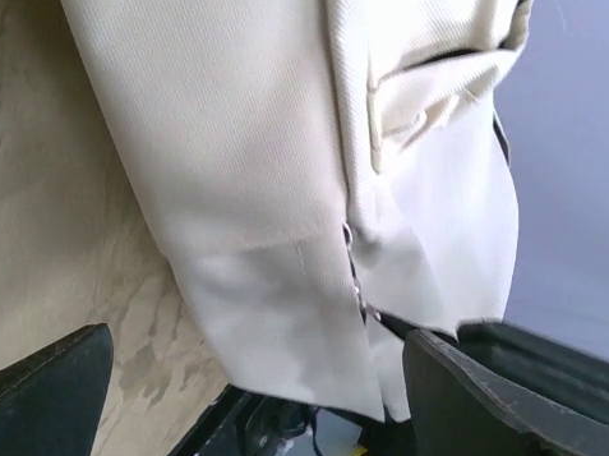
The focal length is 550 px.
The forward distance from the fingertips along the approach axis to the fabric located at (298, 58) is 0.043 m.
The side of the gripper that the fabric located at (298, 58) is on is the right.
